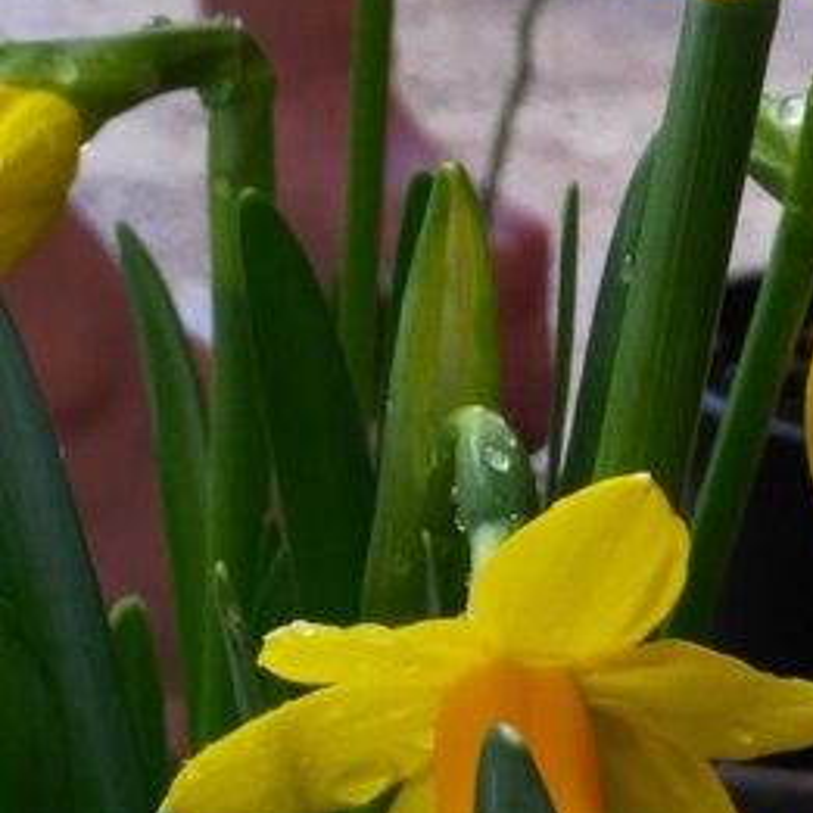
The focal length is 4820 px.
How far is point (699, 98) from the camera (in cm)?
39.8
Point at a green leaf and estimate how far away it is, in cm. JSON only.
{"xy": [175, 450], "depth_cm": 49.8}
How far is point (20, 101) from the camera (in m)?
0.430
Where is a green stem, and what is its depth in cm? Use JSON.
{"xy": [232, 415], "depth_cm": 46.2}
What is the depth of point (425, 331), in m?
0.411
